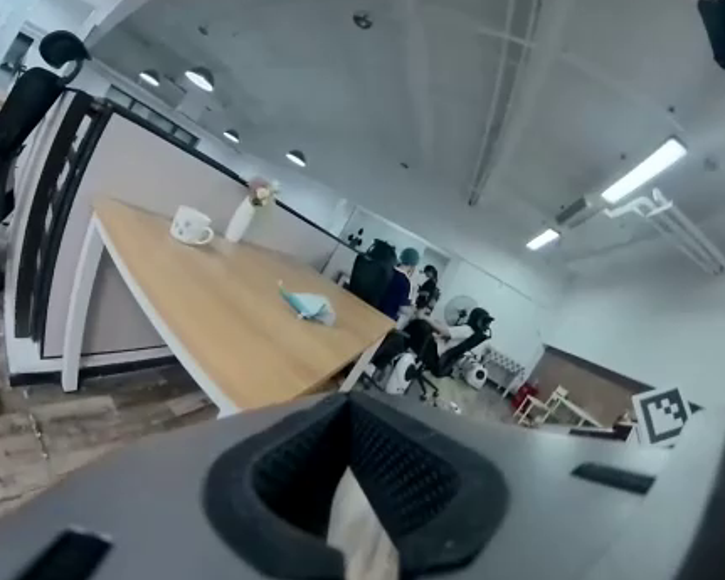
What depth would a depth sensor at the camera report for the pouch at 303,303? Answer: 0.64 m.
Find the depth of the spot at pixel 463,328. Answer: The camera is 2.55 m from the spot at pixel 463,328.
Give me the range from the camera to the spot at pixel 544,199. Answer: That's 3.60 m.
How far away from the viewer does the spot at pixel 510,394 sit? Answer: The depth is 4.56 m.
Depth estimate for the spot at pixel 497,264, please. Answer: Depth: 4.98 m.
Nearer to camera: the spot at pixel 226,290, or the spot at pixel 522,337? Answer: The spot at pixel 226,290, by the look of it.
